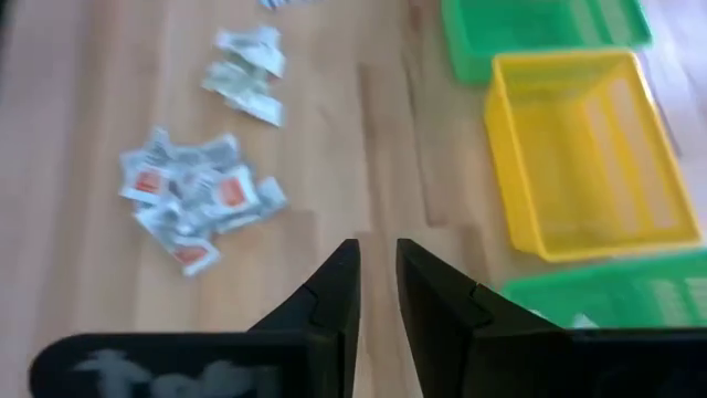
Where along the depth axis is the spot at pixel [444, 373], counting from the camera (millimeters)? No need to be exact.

Roughly 71 mm

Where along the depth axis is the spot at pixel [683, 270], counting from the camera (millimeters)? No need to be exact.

Roughly 247 mm

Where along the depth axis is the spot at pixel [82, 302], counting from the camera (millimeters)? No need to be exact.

Roughly 260 mm

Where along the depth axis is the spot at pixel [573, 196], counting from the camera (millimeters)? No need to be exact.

Roughly 295 mm

